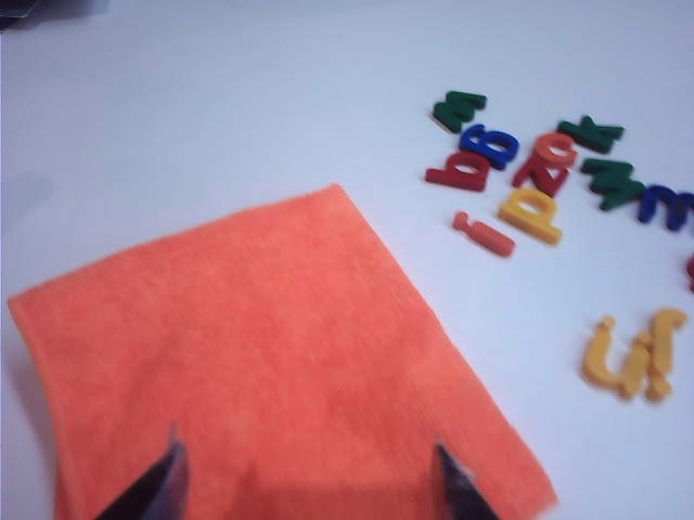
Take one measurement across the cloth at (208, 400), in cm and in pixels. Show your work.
True size ≈ 14.1 cm
Edge pixels: (55, 435), (454, 346)
Size in pixels = √((454 − 55)² + (435 − 346)²) = 409 px
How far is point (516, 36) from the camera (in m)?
0.35
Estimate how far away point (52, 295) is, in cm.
18.8
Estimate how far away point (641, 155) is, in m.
0.27
